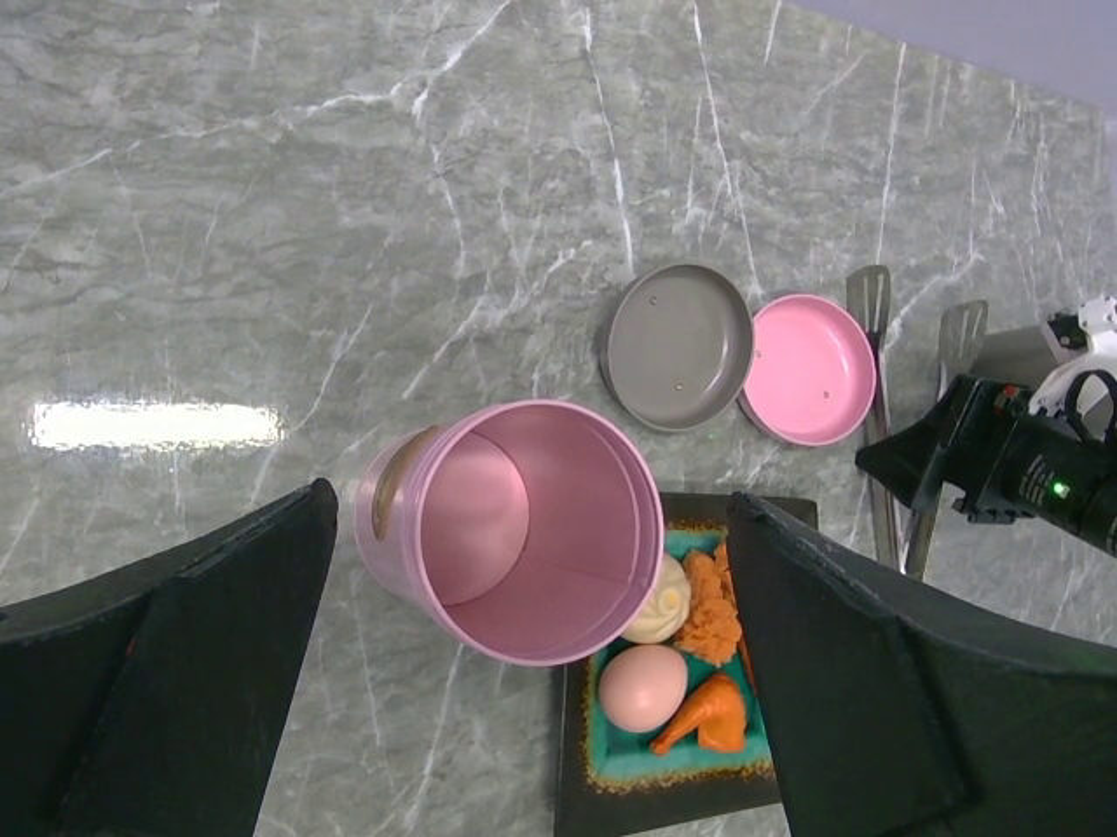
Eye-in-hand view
Prompt: How wide does the hand have to open to take the grey round dish?
Response: 11.0 cm

Prompt: 2 cm wide hole, the food at column 641, row 689 pass or not
Response: no

Prompt: Of the two, the grey round dish and the food at column 641, row 689, which is closest to the camera?
Response: the food

